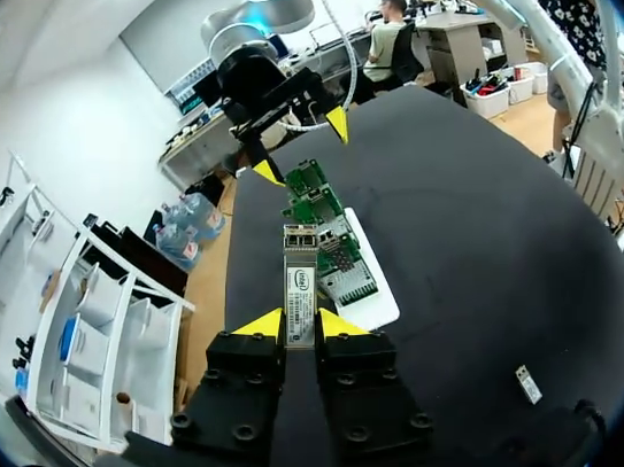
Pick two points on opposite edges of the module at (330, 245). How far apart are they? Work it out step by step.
Actual span ≈ 19.6 cm
Edges: (293, 170), (358, 300)
Span in the image = √((358 − 293)² + (300 − 170)²) = 145 px
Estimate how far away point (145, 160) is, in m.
2.342
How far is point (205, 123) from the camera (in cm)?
237.4
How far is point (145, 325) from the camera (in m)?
1.175
